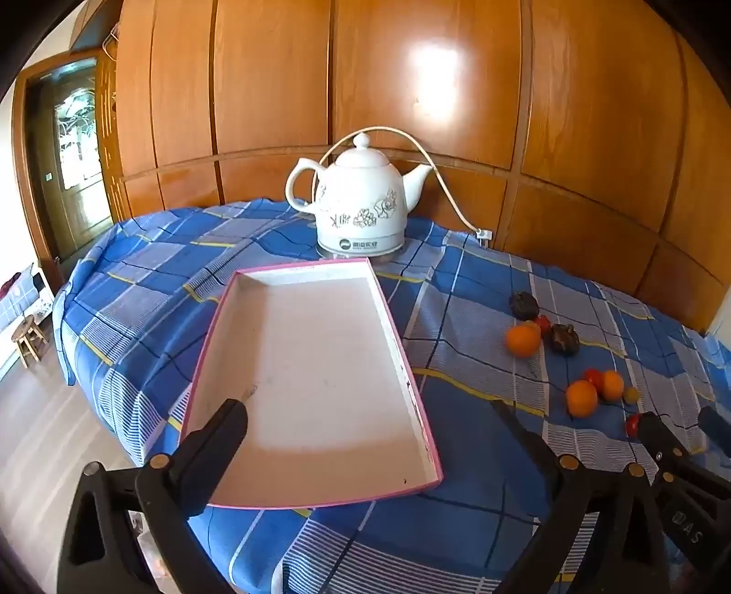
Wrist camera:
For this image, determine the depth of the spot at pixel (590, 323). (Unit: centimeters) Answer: Approximately 33.9 cm.
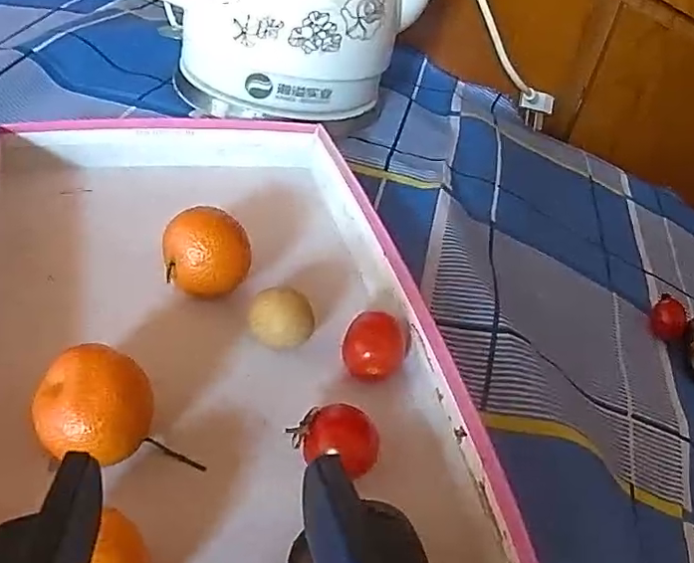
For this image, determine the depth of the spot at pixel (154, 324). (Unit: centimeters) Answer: Approximately 24.9 cm.
